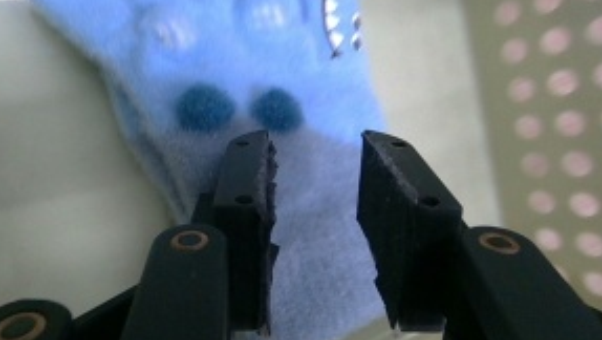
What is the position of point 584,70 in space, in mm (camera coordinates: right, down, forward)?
(97, -35, 159)

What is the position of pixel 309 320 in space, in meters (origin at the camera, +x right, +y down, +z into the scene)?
(0.002, 0.034, 0.105)

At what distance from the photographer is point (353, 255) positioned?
117mm

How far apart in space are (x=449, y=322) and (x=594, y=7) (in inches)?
5.20

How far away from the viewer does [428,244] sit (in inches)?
2.93

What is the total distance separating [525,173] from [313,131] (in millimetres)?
116

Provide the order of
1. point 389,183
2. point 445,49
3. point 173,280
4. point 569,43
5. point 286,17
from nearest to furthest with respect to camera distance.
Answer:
point 173,280 < point 389,183 < point 286,17 < point 569,43 < point 445,49

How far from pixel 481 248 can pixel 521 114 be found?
0.131 meters

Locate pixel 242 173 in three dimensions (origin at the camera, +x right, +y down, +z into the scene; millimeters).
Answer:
(-11, 0, 82)

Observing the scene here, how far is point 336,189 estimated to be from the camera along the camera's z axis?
11.5 cm

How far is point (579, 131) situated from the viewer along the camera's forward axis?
16.5cm

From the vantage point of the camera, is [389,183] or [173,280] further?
[389,183]

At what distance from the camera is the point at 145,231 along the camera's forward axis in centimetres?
13.4

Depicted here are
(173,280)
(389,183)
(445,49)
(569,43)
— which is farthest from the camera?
(445,49)

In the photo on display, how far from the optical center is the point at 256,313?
0.079m

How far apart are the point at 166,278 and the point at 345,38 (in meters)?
0.090

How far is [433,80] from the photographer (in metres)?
0.186

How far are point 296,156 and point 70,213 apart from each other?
0.067m

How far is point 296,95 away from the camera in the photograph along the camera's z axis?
0.109m

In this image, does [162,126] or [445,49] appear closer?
[162,126]

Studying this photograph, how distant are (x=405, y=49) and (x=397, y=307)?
0.125m

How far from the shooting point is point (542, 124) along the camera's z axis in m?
0.176
